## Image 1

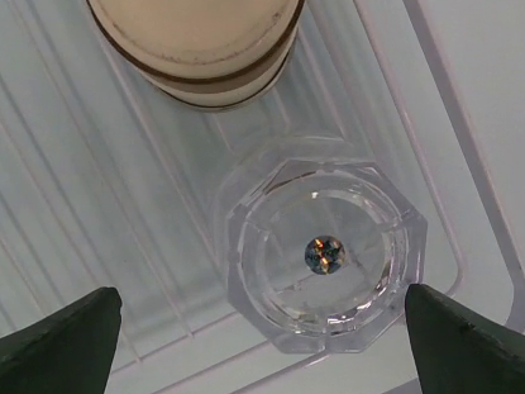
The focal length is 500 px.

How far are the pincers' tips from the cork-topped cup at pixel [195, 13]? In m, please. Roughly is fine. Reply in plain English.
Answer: The cork-topped cup at pixel [195, 13] lies roughly 0.08 m from the fingertips.
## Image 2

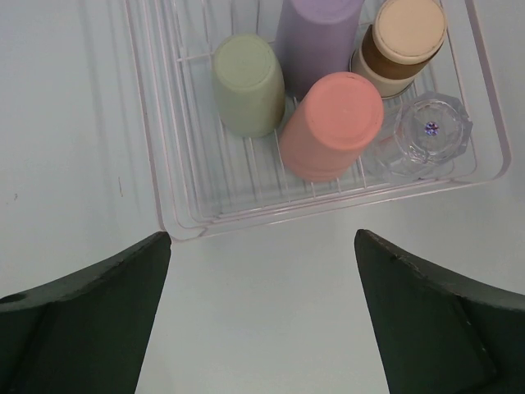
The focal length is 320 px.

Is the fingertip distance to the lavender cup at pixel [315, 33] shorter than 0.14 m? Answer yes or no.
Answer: No.
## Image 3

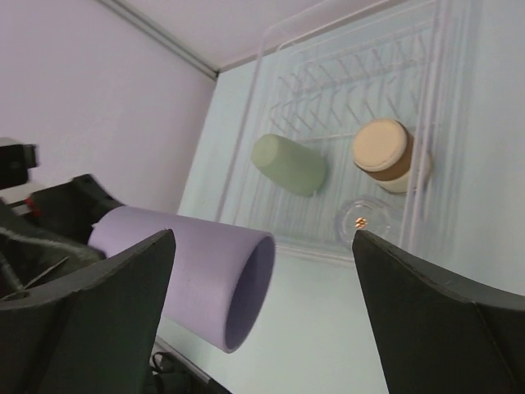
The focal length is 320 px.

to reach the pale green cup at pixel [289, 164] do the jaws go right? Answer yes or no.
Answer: Yes.
